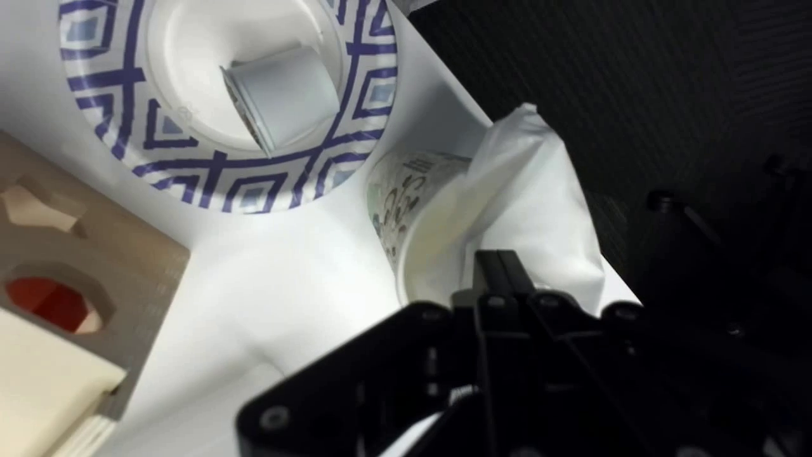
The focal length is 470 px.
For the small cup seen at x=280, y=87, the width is 5 centimetres.
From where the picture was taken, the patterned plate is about 25 centimetres away.
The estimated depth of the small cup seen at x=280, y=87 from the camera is 22 centimetres.
